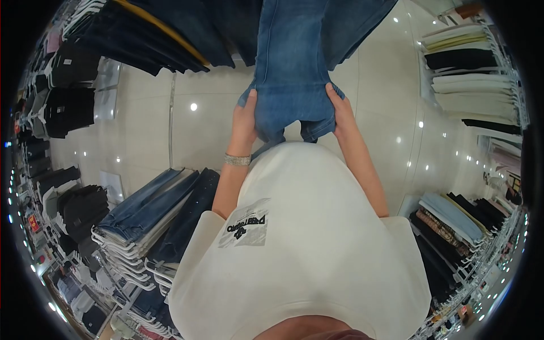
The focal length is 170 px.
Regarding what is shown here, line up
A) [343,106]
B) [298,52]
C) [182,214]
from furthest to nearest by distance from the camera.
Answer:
[182,214]
[298,52]
[343,106]

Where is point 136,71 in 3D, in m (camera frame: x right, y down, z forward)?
(-1.572, -1.112, 1.317)

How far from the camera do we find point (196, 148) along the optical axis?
4.951 feet

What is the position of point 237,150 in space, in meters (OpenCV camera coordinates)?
(-0.080, -0.039, 0.405)

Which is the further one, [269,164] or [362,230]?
[269,164]

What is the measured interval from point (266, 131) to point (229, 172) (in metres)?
0.14

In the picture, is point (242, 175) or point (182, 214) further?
point (182, 214)

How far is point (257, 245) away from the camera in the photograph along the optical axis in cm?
21.7

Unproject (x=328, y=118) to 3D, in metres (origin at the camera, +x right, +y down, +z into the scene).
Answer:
(0.133, -0.114, 0.376)

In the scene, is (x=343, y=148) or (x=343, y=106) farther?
(x=343, y=148)

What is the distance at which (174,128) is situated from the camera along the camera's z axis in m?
1.49

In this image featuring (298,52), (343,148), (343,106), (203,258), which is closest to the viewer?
(203,258)

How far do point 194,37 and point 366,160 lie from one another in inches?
36.60

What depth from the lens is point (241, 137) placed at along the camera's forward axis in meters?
0.40

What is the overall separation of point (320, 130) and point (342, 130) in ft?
0.19

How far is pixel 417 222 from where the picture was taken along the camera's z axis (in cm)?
139.9

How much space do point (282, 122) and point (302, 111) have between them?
0.05 m

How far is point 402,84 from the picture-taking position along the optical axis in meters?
1.21

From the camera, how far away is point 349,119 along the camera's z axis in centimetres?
36.6

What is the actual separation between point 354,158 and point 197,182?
3.385 ft

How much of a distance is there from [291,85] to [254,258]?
368 mm

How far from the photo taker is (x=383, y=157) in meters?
1.48

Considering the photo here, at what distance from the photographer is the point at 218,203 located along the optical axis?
0.41 m
